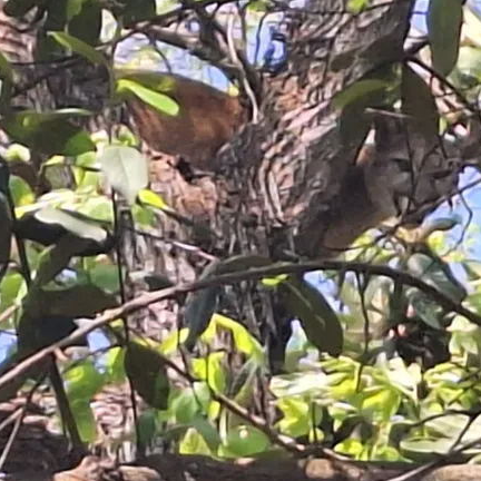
1. How far does the camera sit from pixel column 314, row 131? [m]
Approx. 2.40 meters.
2. Tell me the distance from the camera to pixel column 78, row 96. [m]
Approx. 2.37 meters.
3. Say the depth of the brown animal located at column 359, row 188. [m]
Approx. 2.39 meters.
4. How far away does pixel column 290, row 394 sit from the point where this was shot? [m]
Approx. 2.10 meters.
5. Let me know the depth of pixel column 352, row 179. [m]
Approx. 2.40 meters.
